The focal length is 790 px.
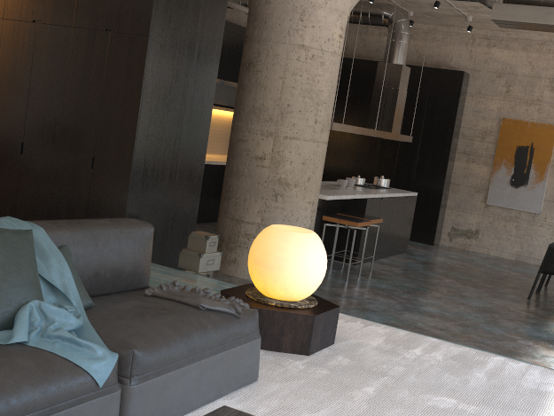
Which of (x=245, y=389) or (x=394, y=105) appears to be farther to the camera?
(x=394, y=105)

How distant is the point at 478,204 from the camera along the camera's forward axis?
13.5 metres

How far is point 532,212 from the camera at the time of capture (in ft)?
43.0

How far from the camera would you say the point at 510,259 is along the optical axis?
13279mm

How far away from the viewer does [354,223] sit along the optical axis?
9.04 meters

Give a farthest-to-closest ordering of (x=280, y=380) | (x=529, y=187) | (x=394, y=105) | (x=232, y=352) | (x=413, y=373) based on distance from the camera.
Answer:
(x=529, y=187), (x=394, y=105), (x=413, y=373), (x=280, y=380), (x=232, y=352)

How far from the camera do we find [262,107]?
8214mm

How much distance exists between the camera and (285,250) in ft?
14.3

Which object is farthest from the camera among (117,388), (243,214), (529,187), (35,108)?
(529,187)

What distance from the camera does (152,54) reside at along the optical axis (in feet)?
19.4

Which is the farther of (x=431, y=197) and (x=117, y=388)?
(x=431, y=197)

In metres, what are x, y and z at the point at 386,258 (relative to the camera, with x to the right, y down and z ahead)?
(1.59, 0.73, 11.30)

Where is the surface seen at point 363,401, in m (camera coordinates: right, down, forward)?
(0.41, 0.92, 3.72)

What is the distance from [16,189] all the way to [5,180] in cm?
14

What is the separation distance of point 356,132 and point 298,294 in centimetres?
581

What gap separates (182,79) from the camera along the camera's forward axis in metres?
6.29

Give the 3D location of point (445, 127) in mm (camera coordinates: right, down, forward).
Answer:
(2884, -1381, 13365)

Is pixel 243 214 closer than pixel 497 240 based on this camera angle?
Yes

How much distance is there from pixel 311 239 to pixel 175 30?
2.46 m

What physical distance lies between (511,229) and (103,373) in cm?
1154

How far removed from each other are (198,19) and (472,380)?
3612 millimetres

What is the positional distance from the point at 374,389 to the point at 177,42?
337 cm

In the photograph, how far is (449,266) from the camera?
1145cm
